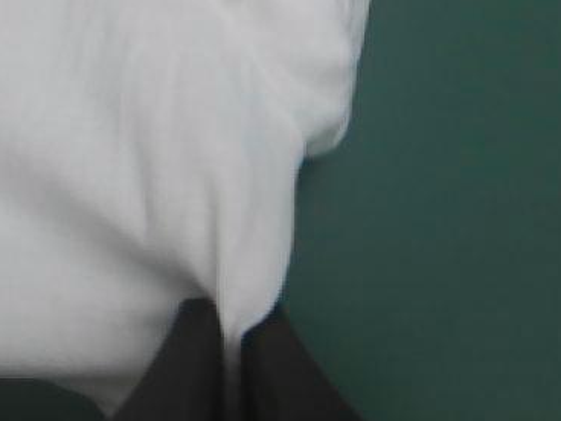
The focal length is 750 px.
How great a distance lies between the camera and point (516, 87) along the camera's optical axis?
234 millimetres

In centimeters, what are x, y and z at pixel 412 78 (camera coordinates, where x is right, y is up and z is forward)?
(4.0, 4.0, 23.0)

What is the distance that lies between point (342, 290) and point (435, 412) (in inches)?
1.61

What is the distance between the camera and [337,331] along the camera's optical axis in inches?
8.58

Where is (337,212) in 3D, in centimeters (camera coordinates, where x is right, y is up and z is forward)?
(1.7, -0.1, 22.2)

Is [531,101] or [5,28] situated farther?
[531,101]

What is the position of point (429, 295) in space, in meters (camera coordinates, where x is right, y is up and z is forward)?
(0.042, -0.024, 0.223)

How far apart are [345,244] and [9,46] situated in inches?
4.23

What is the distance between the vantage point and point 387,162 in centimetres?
22.6

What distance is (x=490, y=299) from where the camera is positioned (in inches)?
8.84

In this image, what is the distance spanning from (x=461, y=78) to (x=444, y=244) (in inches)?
2.00

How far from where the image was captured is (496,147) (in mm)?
231

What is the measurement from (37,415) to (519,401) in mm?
132

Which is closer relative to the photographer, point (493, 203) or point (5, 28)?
point (5, 28)

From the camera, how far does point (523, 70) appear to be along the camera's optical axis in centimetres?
23.5

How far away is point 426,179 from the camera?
0.227 meters

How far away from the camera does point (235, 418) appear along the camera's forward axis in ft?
0.373

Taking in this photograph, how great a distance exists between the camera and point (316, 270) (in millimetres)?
219

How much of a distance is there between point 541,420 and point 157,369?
0.158 metres

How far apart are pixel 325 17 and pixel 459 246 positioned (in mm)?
79
